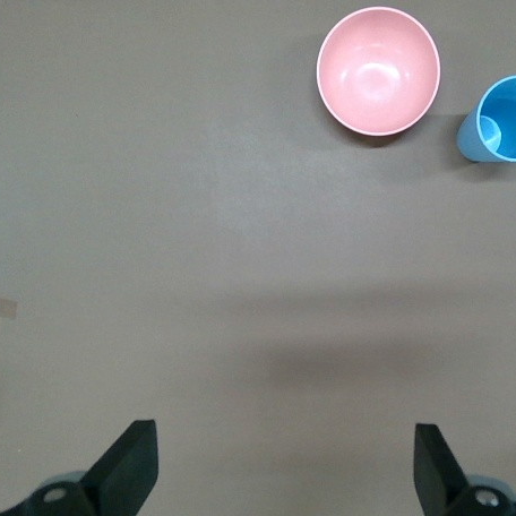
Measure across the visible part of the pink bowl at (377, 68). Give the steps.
True span ≈ 13.3 cm
Opposite edges: (317, 71), (439, 71)
Span in the image = 439 − 317 = 122 px
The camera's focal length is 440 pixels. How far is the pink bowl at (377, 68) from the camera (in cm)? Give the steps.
Depth = focal length × true span ÷ span in the image = 440 × 13.3 ÷ 122 = 48.0 cm
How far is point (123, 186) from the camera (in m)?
0.539
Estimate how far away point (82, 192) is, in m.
0.539
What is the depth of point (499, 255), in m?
0.552
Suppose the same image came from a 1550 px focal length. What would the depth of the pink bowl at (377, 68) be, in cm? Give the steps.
Depth = focal length × true span ÷ span in the image = 1550 × 13.3 ÷ 122 = 169.0 cm
